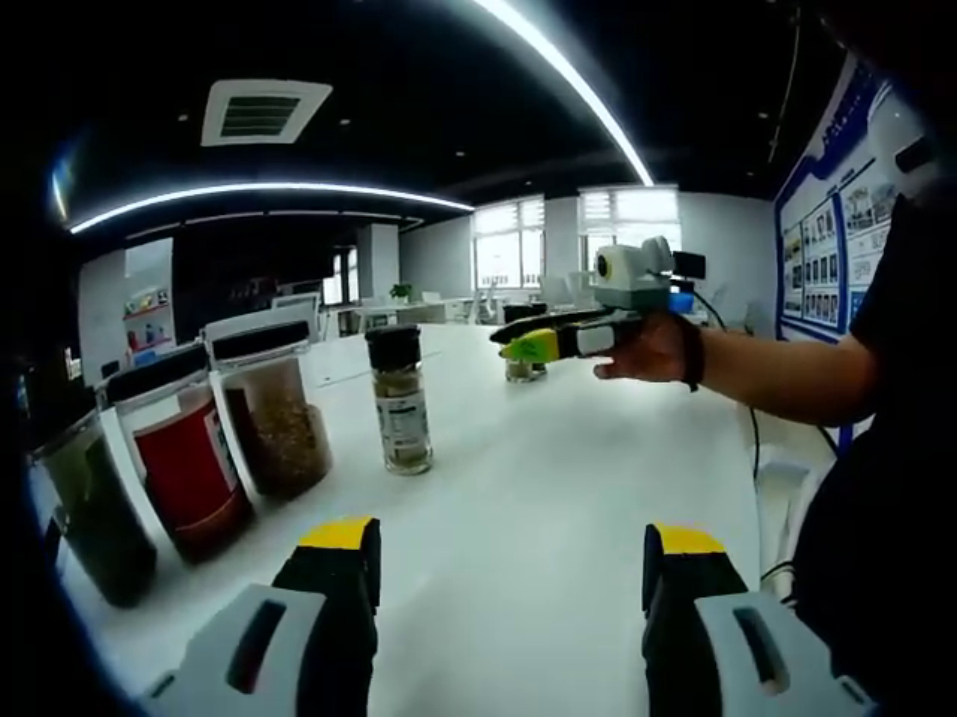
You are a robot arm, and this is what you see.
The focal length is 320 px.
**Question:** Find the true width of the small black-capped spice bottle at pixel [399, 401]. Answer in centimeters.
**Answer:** 3.4 centimeters

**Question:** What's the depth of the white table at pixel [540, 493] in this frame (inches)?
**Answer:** 7.9 inches

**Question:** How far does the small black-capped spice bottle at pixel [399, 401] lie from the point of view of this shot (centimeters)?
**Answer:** 20.7 centimeters

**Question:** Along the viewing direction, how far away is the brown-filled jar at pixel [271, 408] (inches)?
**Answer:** 6.8 inches

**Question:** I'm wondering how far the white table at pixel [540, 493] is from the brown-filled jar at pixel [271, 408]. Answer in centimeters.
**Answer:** 19.3 centimeters

